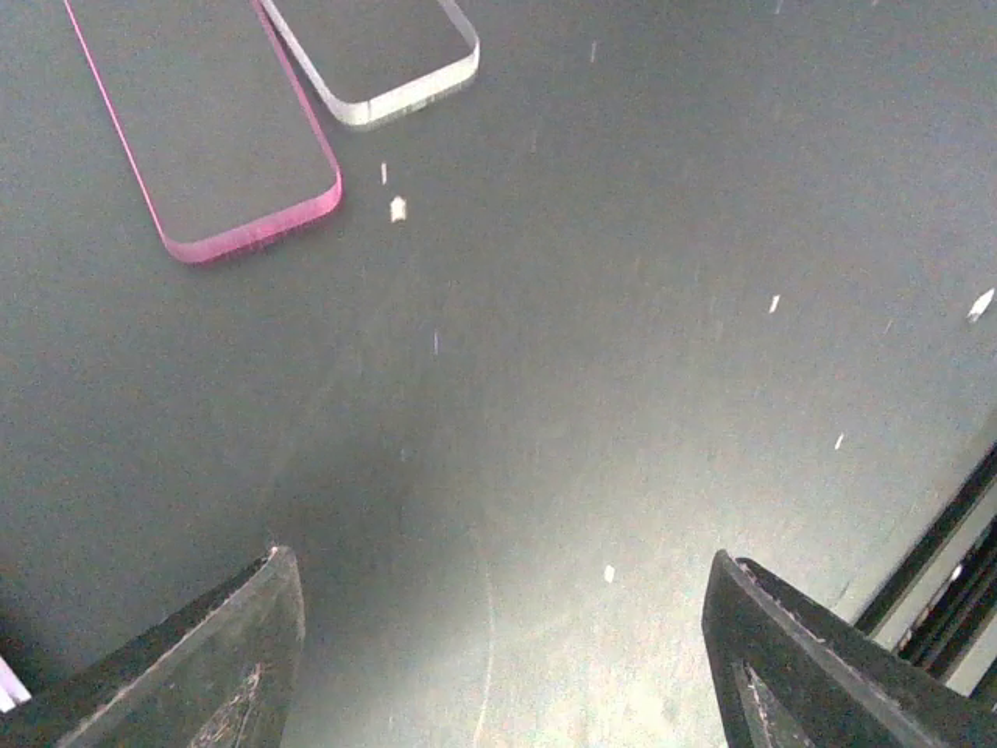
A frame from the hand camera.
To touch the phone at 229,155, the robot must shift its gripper eleven centimetres to the left, five centimetres up and nineteen centimetres forward.
